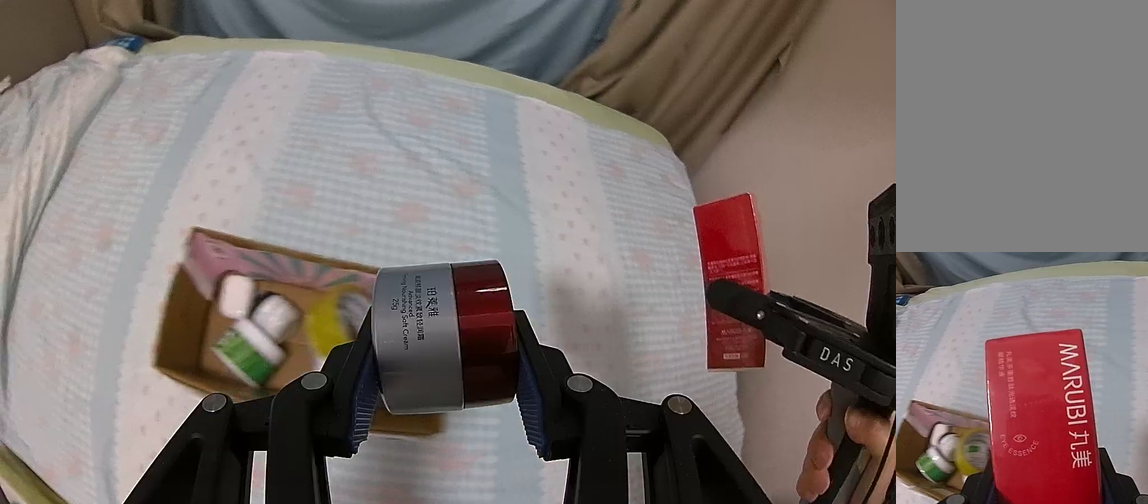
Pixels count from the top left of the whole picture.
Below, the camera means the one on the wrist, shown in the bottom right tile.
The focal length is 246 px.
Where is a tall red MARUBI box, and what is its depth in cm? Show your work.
Pixel: (1044, 438)
Edges: (992, 461), (1098, 450)
Size in the image = √((1098 - 992)² + (461 - 450)²) = 107 px
True size ≈ 4.1 cm
Depth = focal length × true size / size in the image = 246 × 4.1 / 107 = 9.4 cm
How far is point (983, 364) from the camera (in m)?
0.639
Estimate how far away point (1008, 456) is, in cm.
8.9
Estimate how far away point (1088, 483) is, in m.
0.088
